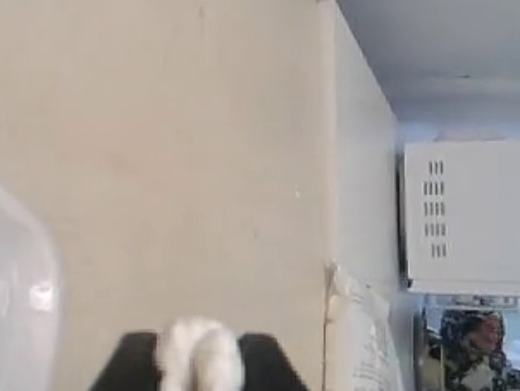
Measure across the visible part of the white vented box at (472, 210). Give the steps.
Actual span ~ 28.2 cm
Edge pixels: (472, 142), (472, 293)
Span in pixels = 293 - 142 = 151 px
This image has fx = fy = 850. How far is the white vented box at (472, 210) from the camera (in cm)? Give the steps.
Distance from the camera = focal length * actual span / span in pixels = 850 * 28.2 / 151 = 158.7 cm
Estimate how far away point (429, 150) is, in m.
1.624
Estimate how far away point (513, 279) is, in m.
1.553
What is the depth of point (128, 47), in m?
0.422
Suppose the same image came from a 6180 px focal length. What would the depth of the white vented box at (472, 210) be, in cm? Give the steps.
Distance from the camera = focal length * actual span / span in pixels = 6180 * 28.2 / 151 = 1154.1 cm
